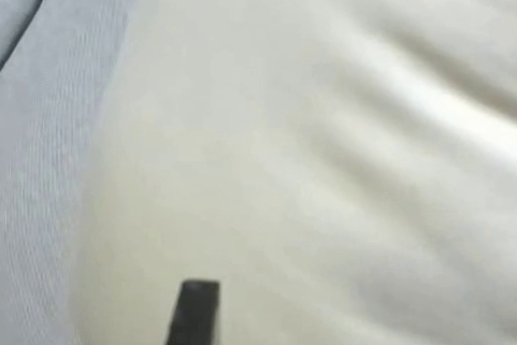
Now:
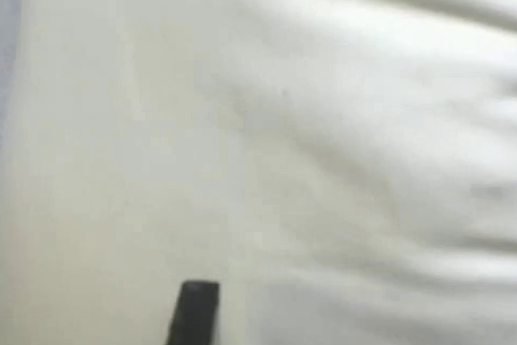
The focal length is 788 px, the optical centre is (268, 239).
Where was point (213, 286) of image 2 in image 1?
on the gripper
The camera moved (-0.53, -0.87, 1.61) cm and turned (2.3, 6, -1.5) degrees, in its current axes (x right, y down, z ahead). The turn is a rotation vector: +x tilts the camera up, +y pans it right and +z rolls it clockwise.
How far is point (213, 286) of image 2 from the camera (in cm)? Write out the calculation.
In image 1: it moves with the camera, so can't triangulate
Depth by eye: about 15.1 cm
